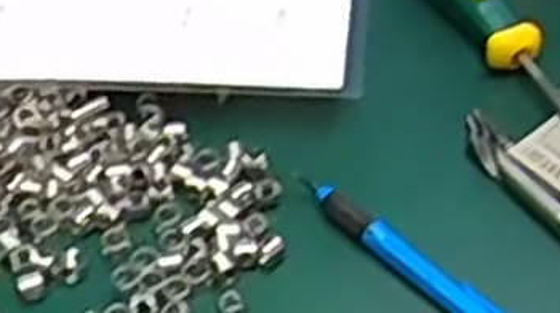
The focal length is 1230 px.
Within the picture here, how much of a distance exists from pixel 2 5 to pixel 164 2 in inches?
2.86

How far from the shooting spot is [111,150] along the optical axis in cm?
50.7

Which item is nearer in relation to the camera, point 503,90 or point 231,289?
point 231,289

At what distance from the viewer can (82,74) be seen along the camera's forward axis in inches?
20.95

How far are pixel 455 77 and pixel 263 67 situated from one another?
8.8 centimetres

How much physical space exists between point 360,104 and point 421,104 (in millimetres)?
30

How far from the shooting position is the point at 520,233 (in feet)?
1.58

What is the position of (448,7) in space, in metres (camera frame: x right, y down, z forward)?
(0.078, -0.069, 0.562)

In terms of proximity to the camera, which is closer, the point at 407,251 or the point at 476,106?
the point at 407,251

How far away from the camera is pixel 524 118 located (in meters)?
0.52

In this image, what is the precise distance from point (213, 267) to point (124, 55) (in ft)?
0.40

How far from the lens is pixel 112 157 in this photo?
1.654ft

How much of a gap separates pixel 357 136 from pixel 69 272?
0.13 meters

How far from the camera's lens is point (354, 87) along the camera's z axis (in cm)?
50.4

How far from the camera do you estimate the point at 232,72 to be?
523mm

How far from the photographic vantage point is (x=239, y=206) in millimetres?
483

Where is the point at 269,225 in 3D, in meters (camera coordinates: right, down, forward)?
(-0.004, 0.027, 0.479)

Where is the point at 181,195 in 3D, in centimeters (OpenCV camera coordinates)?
(-3.9, 1.5, 49.2)

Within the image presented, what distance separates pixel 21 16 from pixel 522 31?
0.22 m

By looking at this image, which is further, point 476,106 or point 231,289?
point 476,106

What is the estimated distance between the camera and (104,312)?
0.45m
